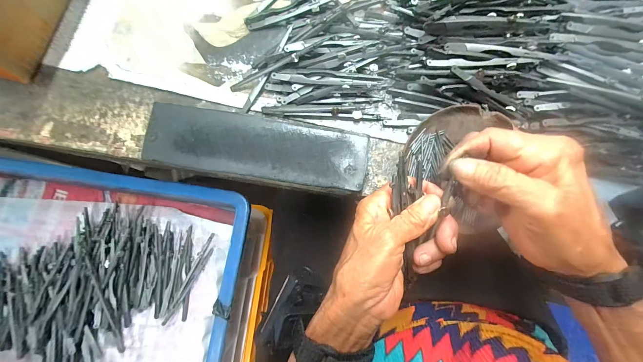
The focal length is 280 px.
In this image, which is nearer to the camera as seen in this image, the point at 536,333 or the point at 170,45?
the point at 170,45

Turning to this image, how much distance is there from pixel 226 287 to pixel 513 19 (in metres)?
0.370

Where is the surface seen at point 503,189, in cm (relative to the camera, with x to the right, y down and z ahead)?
(11.2, 0.5, 17.1)

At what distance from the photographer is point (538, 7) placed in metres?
0.248

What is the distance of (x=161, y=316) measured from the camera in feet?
1.130

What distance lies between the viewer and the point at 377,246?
0.605 ft

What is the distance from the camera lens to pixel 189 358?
0.345 m

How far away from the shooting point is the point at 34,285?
0.328 meters

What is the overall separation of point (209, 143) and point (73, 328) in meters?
0.281

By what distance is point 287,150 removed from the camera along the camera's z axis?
0.267 metres

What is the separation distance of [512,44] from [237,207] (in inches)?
12.38

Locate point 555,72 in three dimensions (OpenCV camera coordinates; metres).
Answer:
(0.216, -0.100, 0.256)

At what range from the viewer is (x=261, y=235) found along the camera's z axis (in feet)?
2.021

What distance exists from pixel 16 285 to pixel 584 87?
24.95 inches

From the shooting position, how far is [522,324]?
33.5 centimetres

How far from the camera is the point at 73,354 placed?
0.327 meters

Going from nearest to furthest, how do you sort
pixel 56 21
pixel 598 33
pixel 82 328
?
pixel 598 33 → pixel 56 21 → pixel 82 328

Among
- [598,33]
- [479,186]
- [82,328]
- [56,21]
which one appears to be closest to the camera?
[479,186]

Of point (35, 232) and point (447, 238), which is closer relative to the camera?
point (447, 238)

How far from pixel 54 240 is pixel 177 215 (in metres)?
0.145

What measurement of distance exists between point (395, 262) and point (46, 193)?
1.478 ft

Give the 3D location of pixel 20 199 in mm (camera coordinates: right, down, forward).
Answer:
(-403, 24, 371)

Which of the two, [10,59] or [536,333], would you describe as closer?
[10,59]
